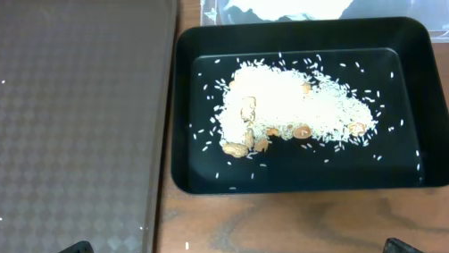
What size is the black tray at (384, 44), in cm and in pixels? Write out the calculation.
Physical span ≈ 27.3 cm
Opposite edges: (174, 110), (444, 101)
Span in pixels = √((444 − 174)² + (110 − 101)²) = 270 px
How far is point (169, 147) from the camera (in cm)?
32.1
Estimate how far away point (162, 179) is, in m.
0.31
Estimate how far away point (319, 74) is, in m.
0.34
